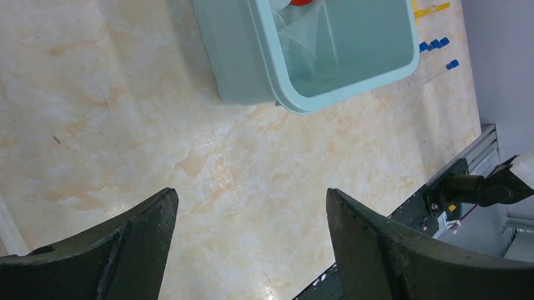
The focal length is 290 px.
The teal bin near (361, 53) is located 31.2 cm from the end effector's fingertips.
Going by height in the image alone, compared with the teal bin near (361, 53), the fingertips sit lower.
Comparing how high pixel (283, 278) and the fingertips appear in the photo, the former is lower.
